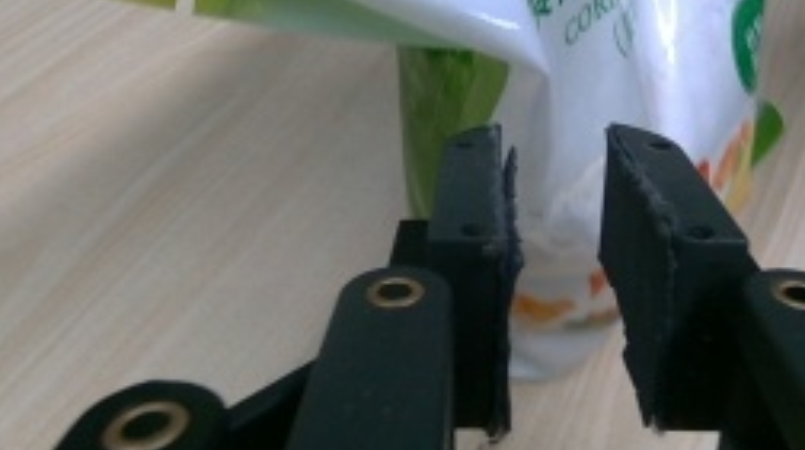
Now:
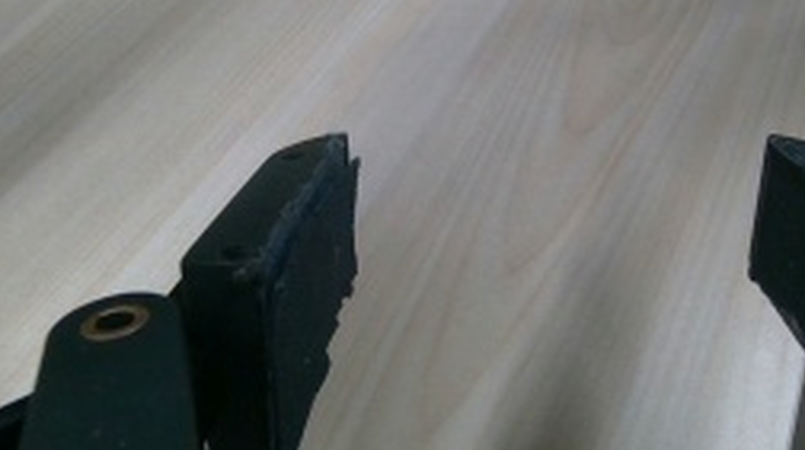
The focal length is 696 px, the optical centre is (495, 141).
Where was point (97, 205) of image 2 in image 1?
hidden
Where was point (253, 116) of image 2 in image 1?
hidden
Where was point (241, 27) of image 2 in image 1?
[332, 220]
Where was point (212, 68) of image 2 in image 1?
[304, 268]
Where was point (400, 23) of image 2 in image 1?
hidden
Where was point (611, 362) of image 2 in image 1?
out of view
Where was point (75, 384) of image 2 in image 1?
on the gripper
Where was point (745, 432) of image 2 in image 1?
out of view
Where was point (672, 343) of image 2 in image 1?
out of view
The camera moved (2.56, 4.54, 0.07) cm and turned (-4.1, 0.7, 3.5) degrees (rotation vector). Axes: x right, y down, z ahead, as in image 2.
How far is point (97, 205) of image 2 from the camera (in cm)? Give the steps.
Match in image 1: hidden, so can't triangulate
Estimated depth ≈ 16.8 cm
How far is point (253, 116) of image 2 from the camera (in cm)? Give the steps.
Match in image 1: hidden, so can't triangulate
Estimated depth ≈ 18.6 cm
